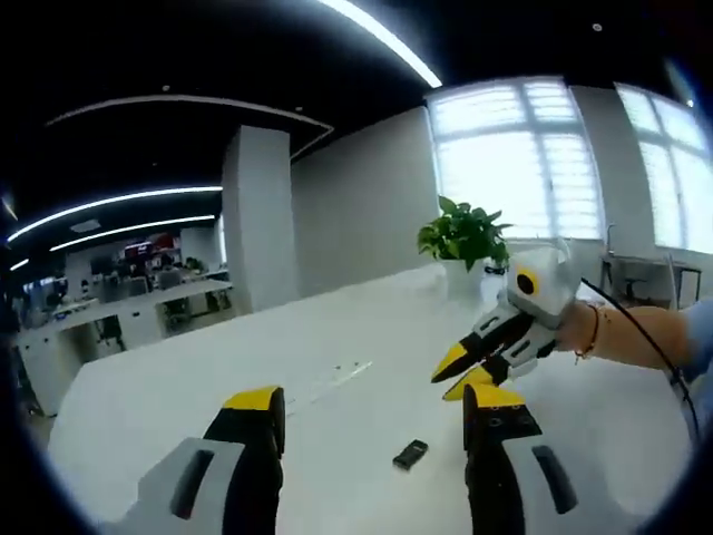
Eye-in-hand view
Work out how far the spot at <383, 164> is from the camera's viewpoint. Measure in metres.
2.177

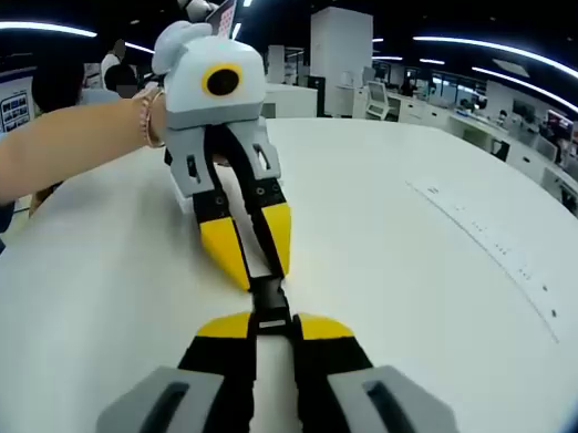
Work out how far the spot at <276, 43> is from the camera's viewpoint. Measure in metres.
3.949

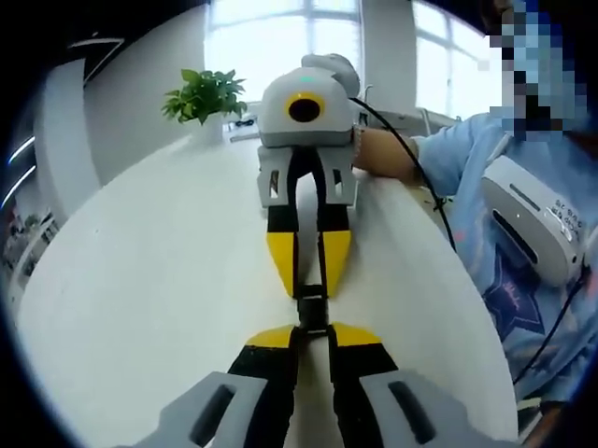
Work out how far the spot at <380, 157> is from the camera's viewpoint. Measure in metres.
0.297

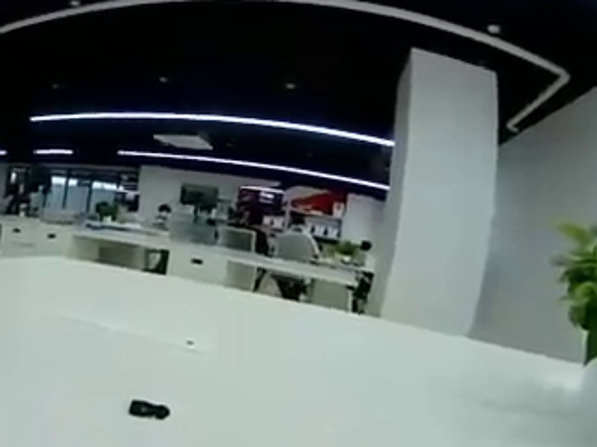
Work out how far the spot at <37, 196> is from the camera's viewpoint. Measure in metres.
3.694

